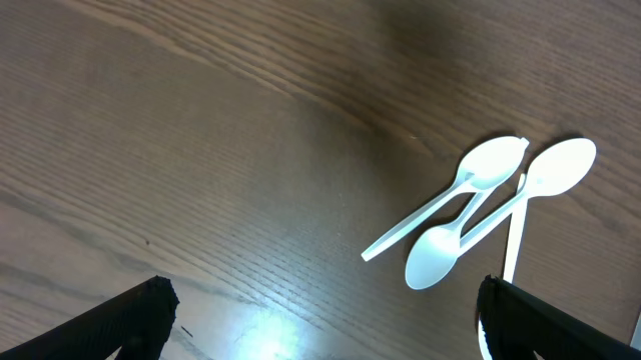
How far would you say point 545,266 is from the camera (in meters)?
0.29

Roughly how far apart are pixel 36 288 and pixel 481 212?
1.351ft

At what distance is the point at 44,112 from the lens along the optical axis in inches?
12.06

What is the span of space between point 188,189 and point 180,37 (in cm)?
14.5

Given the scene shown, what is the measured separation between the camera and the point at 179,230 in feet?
0.97

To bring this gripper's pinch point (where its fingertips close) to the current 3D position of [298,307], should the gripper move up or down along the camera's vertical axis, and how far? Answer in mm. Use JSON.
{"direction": "down", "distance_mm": 80}

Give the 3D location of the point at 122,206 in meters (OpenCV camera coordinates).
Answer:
(-0.185, 0.024, 0.299)

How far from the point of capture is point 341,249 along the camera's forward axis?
0.958 feet

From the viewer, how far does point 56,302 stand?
0.969 ft

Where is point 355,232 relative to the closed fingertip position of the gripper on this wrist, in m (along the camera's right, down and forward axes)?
(0.030, 0.013, 0.197)

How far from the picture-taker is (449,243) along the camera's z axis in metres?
0.28

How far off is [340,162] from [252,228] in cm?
9.9

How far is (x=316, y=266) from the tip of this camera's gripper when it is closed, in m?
0.20

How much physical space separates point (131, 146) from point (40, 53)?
13.0 centimetres

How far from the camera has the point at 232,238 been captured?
295 millimetres

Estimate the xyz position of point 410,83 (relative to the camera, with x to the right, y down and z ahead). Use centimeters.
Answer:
(8.1, -8.9, 29.9)

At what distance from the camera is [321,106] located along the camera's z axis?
0.984ft

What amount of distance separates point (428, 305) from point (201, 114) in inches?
10.60

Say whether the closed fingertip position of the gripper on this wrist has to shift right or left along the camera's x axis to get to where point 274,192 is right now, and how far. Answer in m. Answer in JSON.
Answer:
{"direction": "left", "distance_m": 0.042}

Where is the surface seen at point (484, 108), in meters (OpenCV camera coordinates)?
(0.148, -0.066, 0.296)

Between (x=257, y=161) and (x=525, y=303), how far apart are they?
0.25 m

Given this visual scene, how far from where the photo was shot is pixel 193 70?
0.30 meters
